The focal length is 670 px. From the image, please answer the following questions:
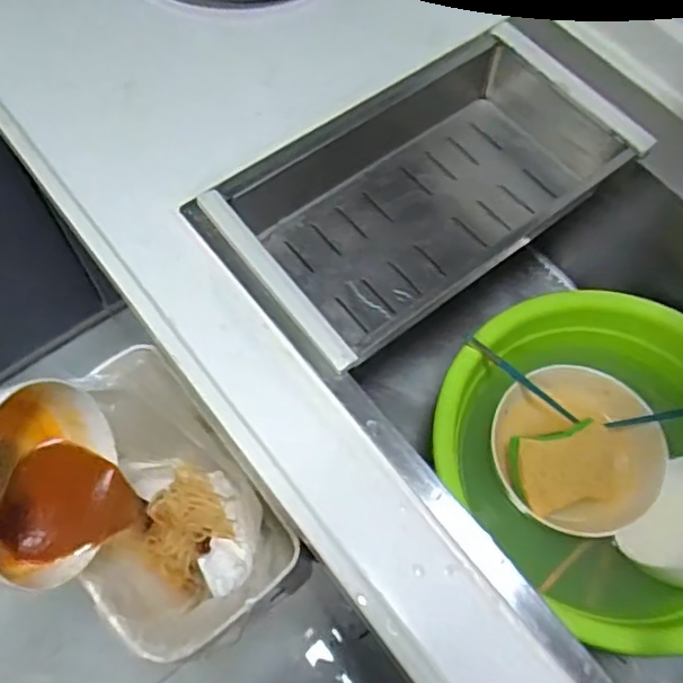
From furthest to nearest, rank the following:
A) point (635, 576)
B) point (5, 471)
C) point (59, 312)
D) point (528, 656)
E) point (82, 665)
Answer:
point (59, 312)
point (82, 665)
point (635, 576)
point (5, 471)
point (528, 656)

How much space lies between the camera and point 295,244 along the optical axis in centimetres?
64.9

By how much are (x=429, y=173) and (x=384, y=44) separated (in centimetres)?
14.0

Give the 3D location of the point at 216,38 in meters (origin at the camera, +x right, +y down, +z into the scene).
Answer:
(-0.130, -0.315, 0.698)

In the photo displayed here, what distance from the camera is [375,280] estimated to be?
636mm

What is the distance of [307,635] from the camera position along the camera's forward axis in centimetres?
119.5

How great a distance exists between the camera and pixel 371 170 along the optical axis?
685 millimetres

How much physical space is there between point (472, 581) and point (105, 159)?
479 millimetres

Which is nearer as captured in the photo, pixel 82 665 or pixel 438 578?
pixel 438 578

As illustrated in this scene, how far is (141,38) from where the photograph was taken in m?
0.690

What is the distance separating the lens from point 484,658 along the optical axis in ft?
1.461

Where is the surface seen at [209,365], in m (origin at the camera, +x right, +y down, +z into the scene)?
(-0.104, 0.019, 0.529)

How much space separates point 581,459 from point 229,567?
0.364 metres

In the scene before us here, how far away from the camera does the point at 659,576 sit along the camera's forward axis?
1.882 ft

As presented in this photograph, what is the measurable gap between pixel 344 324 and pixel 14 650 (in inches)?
37.92

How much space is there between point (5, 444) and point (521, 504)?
1.453ft

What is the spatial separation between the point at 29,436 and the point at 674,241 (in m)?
0.662

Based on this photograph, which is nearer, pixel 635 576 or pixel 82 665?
pixel 635 576

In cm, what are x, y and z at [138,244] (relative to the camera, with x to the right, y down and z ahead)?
(-17.4, -8.4, 57.5)

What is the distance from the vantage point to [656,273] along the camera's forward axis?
0.744 meters

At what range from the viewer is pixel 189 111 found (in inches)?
25.72

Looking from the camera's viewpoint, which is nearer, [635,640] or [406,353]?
[635,640]

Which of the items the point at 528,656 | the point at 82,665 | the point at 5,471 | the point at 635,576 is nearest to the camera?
the point at 528,656
